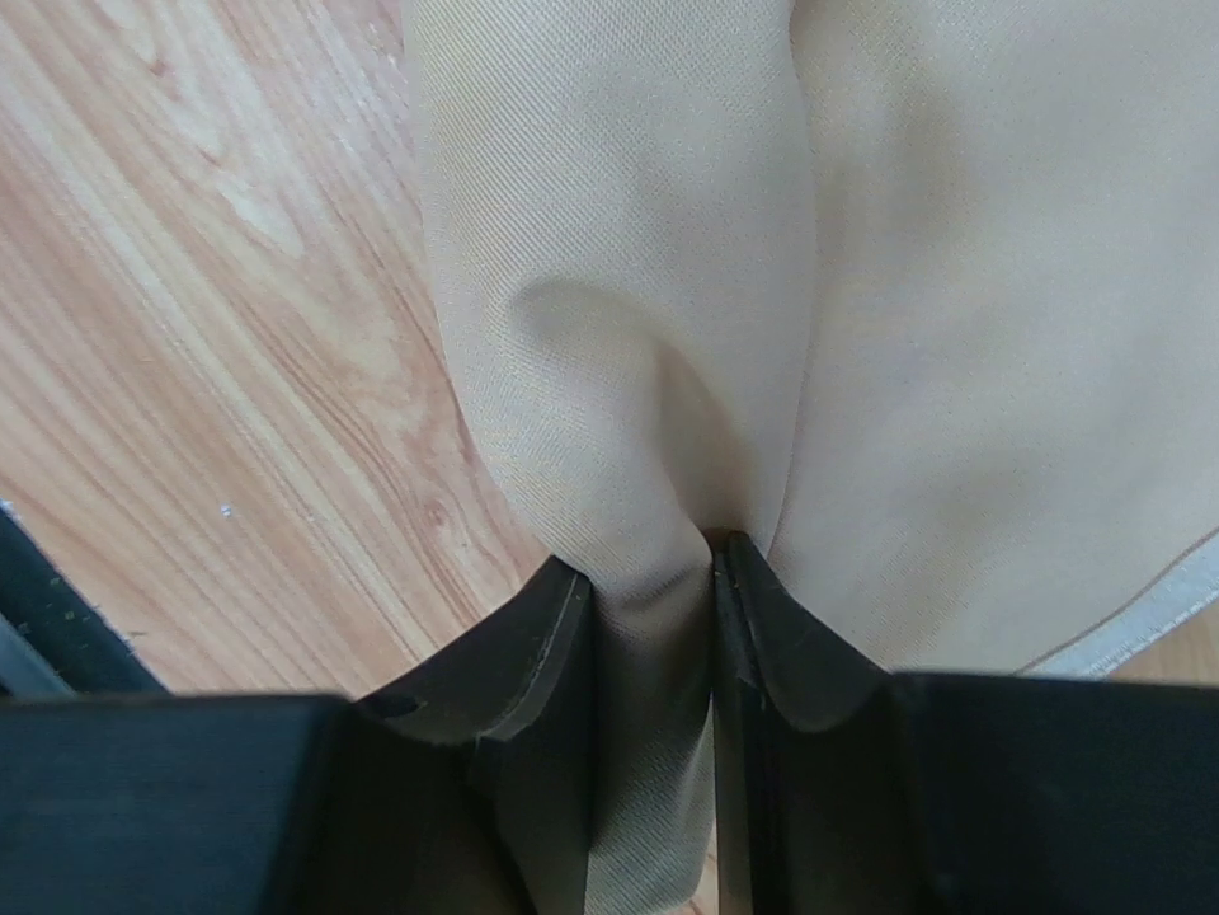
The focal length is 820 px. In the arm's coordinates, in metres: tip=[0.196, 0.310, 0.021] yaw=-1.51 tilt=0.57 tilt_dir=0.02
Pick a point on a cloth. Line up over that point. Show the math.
Cloth: pixel (931, 281)
Spot straight below the gripper: (649, 549)
Error right in the picture ≈ 0.050 m
Error up in the picture ≈ 0.046 m
Picture right, in the arm's axes = (cos(yaw), sin(yaw)) = (cos(-1.51), sin(-1.51)) = (0.061, -0.998)
Picture up, in the arm's axes = (-sin(yaw), cos(yaw)) = (0.998, 0.061)
Move = error right * picture right + error up * picture up = 0.050 * (0.061, -0.998) + 0.046 * (0.998, 0.061) = (0.049, -0.047) m
Target = tip + move = (0.196, 0.310) + (0.049, -0.047) = (0.245, 0.263) m
Distance to move = sqrt(0.049^2 + (-0.047)^2) = 0.068 m
Lined up to begin with (within 0.02 m)? 0.068 >= 0.02, so no
